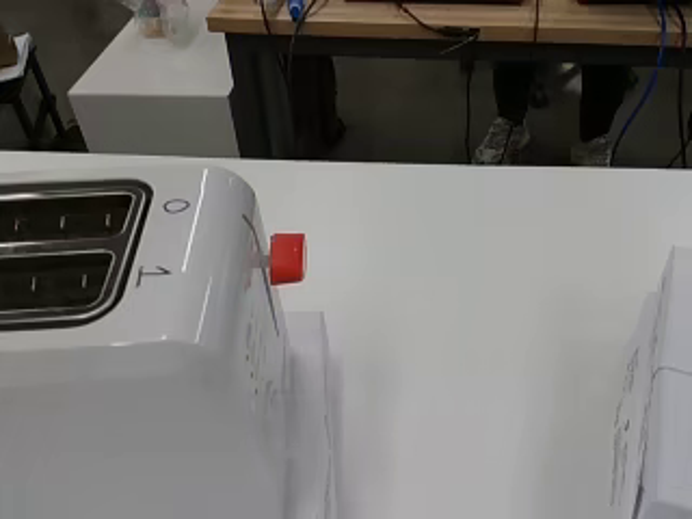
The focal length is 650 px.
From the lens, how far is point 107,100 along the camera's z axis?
1.565 metres

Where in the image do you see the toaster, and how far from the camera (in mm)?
(130, 325), 294 mm

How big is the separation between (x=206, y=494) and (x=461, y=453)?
215 millimetres

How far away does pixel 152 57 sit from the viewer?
1.682 meters

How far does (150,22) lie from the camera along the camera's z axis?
1751 mm

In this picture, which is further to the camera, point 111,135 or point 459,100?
point 459,100

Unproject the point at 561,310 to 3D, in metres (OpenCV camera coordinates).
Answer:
(0.193, 0.046, 0.599)

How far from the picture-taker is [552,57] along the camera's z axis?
3.942 feet

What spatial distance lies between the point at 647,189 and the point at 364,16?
72.1 cm

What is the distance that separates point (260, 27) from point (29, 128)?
112.6 centimetres

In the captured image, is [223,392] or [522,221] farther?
[522,221]

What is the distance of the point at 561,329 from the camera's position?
1.917 ft

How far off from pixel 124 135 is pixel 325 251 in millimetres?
1132

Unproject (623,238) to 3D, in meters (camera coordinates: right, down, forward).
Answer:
(0.275, -0.021, 0.662)

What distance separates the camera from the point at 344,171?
0.769 metres

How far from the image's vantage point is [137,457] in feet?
1.107

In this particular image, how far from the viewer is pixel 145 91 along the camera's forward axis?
155.2 centimetres

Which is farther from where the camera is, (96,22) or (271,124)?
(96,22)
